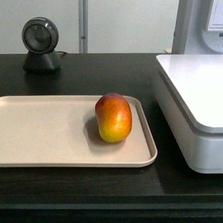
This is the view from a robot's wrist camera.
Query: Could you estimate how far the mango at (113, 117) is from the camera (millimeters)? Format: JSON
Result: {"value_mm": 469}
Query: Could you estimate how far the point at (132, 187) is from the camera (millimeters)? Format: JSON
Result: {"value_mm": 405}
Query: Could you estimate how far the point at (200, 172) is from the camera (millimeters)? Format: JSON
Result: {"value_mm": 408}
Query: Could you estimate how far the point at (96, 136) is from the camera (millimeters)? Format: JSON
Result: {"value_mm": 504}
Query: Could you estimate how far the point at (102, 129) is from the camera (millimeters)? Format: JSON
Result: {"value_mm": 465}
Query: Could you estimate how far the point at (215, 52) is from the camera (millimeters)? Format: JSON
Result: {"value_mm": 705}
